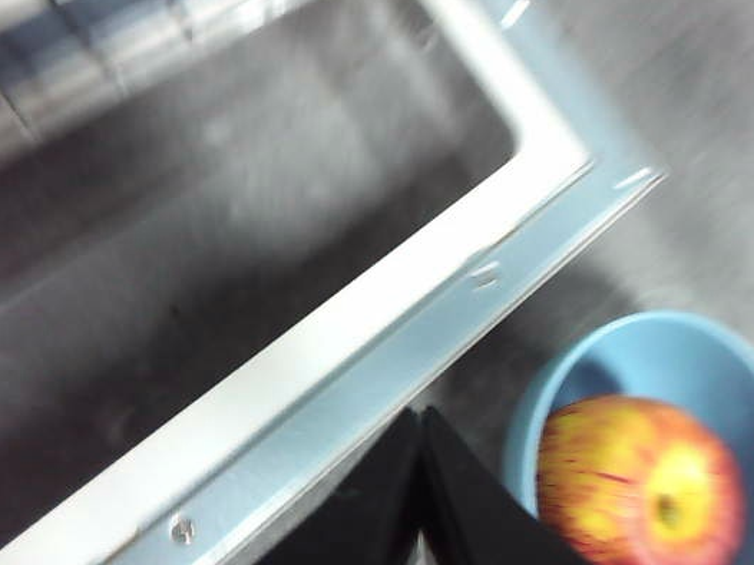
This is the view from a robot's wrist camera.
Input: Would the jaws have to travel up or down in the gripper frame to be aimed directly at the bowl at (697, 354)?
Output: down
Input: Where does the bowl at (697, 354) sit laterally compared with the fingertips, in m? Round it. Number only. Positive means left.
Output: -0.11
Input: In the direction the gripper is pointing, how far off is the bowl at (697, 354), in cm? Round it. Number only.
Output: 13
